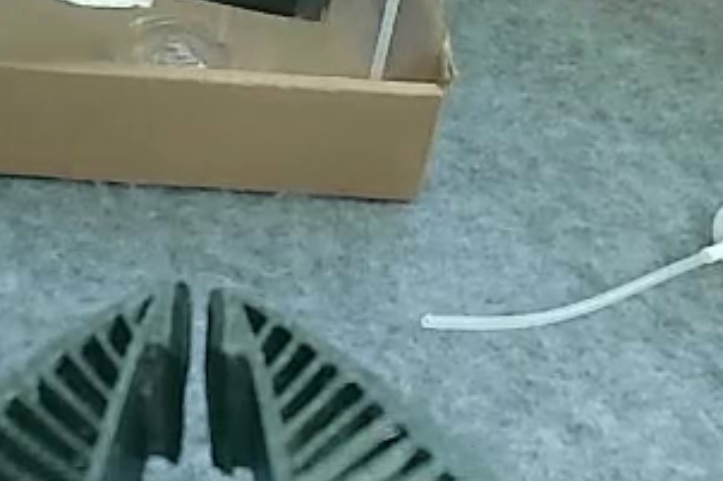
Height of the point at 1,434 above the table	12.0 cm
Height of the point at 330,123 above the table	2.9 cm
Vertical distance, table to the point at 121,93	3.5 cm
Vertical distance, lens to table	20.6 cm
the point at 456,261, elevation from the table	0.0 cm
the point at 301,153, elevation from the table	1.7 cm
